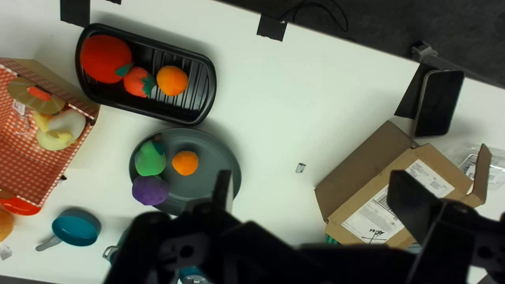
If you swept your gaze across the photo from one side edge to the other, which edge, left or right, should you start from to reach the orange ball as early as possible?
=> left
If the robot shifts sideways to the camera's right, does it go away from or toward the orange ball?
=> away from
